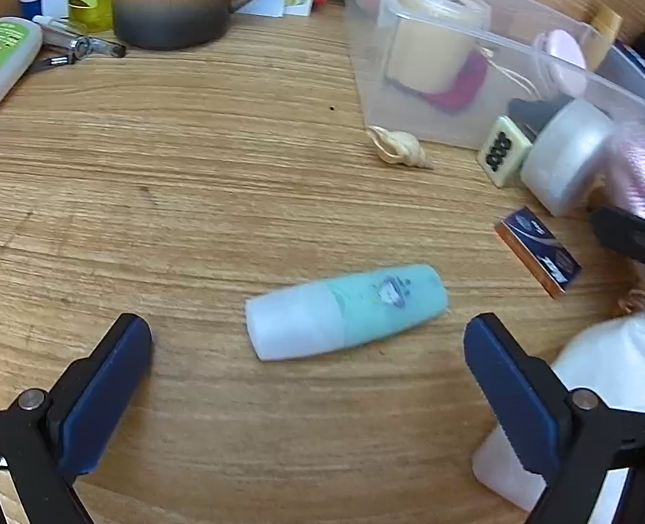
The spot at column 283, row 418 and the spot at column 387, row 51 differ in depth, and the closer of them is the spot at column 283, row 418.
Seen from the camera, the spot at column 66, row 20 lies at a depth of 20.6 cm.
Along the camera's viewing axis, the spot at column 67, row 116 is 16.2 cm out.
